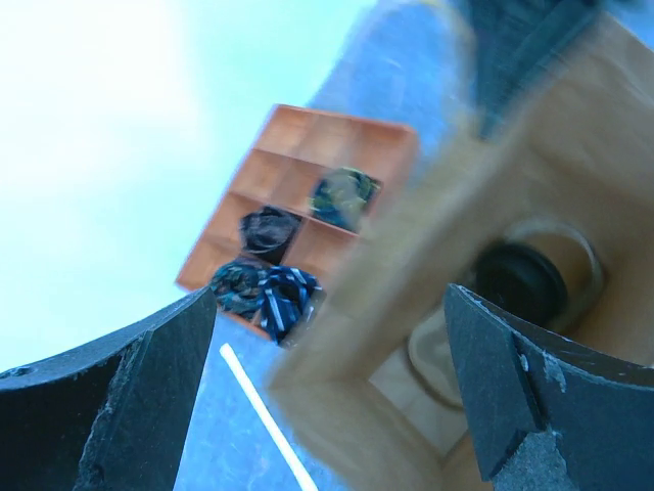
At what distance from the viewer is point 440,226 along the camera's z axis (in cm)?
26.0

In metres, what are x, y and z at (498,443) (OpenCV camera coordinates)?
(0.043, 0.051, 0.102)

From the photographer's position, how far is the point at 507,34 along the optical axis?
7.18 inches

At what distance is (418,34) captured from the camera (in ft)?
2.243

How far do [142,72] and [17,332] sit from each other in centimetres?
36.0

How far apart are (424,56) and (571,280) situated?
1.494 feet

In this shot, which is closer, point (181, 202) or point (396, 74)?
point (181, 202)

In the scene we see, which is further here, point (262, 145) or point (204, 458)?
point (262, 145)

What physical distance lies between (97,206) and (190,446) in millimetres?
354

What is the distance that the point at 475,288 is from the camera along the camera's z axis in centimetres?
40.4

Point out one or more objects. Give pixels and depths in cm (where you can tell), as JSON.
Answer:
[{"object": "takeout coffee", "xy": [522, 282], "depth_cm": 36.0}, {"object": "paper bag", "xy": [614, 153]}]

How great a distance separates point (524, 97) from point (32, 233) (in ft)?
1.725

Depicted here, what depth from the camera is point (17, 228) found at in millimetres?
453

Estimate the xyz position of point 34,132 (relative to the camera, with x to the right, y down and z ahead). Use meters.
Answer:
(-0.328, -0.126, 0.435)

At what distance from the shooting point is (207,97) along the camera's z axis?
58.4cm

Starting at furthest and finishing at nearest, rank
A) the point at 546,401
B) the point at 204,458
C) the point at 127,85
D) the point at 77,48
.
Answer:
1. the point at 204,458
2. the point at 127,85
3. the point at 77,48
4. the point at 546,401

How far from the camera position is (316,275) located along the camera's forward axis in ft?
1.900

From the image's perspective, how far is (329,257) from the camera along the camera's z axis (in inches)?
22.93
